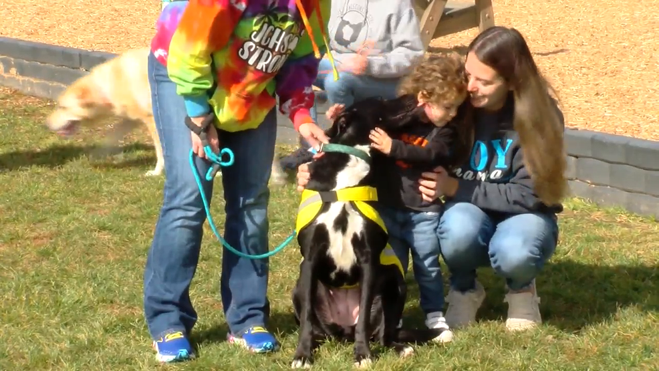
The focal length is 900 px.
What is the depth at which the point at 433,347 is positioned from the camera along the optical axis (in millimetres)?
3988

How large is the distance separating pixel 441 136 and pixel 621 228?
7.13 ft

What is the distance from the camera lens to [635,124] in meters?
7.20

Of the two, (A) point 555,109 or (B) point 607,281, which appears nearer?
(A) point 555,109

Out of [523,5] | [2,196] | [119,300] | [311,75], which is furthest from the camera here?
[523,5]

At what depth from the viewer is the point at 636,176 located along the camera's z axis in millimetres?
5840

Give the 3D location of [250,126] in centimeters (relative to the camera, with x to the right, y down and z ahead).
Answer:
(-32, -24, 363)

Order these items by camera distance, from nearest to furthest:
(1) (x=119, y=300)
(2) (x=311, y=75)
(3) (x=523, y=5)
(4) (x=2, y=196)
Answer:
(2) (x=311, y=75) → (1) (x=119, y=300) → (4) (x=2, y=196) → (3) (x=523, y=5)

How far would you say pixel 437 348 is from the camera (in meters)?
3.99

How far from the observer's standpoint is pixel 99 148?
763 centimetres

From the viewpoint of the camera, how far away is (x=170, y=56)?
3.33 m

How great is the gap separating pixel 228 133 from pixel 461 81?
41.5 inches

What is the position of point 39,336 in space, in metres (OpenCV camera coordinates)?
(-1.33, 0.69, 4.12)

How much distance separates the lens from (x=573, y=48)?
9641 millimetres

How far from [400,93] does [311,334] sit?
1155 millimetres

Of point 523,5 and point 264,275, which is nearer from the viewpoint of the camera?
point 264,275

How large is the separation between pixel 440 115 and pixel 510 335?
1078 millimetres

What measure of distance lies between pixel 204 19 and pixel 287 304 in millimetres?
1853

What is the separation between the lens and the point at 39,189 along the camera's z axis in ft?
21.5

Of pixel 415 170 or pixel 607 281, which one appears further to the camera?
pixel 607 281

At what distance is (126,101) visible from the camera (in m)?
7.38

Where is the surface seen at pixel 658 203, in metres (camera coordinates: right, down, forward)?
(2.11, 0.12, 5.78)

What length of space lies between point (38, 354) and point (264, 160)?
132 centimetres
